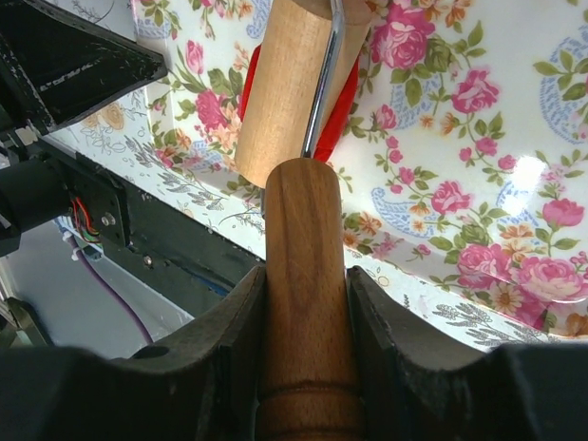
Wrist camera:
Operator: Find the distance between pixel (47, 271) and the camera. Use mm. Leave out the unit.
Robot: 618
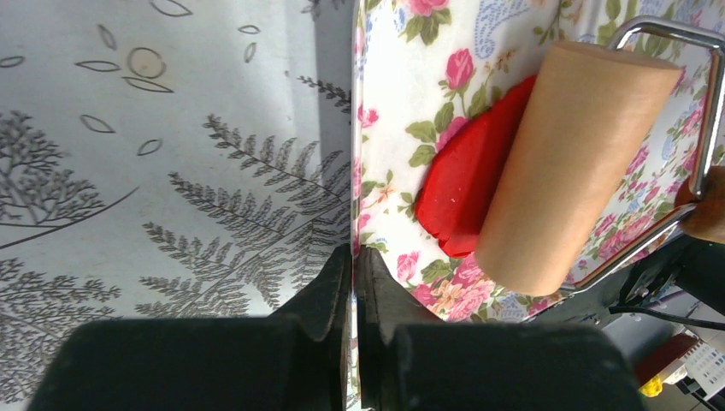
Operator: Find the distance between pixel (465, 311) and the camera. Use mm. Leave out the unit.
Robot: 232
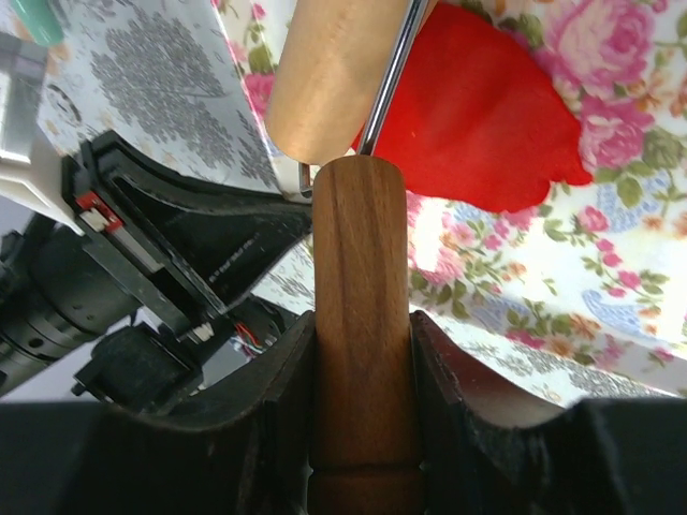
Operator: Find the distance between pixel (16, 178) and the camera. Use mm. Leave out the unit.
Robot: 179
